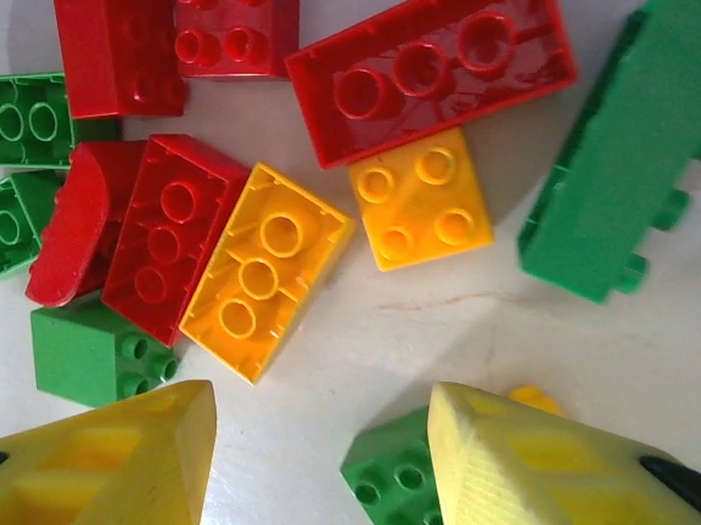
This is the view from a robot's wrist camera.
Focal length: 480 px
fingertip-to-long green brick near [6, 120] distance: 154 mm
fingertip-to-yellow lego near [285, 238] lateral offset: 11 mm left
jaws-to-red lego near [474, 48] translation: 35 mm right, 61 mm up, 50 mm forward
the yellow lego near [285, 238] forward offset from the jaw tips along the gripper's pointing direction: 55 mm
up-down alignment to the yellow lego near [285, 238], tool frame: 8 mm up
